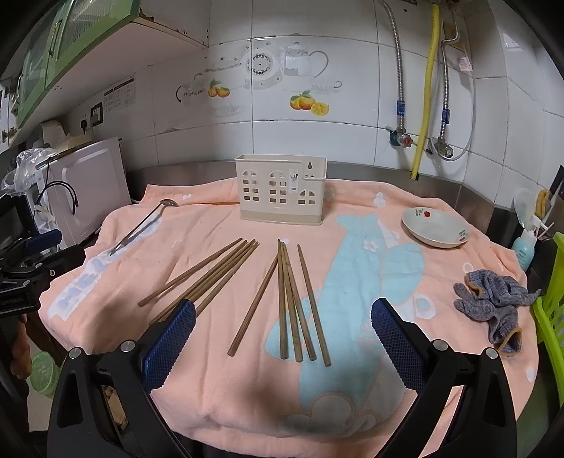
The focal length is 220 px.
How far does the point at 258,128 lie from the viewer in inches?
20.45

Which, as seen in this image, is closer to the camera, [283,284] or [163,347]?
[163,347]

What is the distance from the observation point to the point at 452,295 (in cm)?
26.8

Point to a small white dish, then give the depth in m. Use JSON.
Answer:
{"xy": [435, 231], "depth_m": 0.437}

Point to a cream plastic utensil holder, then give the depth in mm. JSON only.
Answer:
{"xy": [282, 190], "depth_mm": 448}

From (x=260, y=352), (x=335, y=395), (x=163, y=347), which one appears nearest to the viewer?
(x=163, y=347)

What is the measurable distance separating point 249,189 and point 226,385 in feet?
1.259

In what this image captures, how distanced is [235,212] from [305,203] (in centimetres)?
18.3

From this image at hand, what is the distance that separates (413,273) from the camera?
324 mm

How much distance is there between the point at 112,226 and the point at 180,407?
473mm

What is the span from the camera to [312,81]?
1.423 feet

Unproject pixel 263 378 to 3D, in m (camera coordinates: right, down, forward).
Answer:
(-0.019, 0.147, 0.195)

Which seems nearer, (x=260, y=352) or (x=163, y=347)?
(x=163, y=347)

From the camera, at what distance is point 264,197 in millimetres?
463

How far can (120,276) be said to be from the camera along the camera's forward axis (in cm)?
31.7

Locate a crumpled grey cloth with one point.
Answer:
[494, 303]

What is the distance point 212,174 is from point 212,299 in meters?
0.401

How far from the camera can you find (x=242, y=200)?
484 millimetres

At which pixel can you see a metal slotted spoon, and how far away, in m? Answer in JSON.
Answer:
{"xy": [141, 226], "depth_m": 0.472}

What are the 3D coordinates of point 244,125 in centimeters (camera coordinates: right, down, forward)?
(-9.8, -30.6, 51.7)

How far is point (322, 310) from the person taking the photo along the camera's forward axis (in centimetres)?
27.7
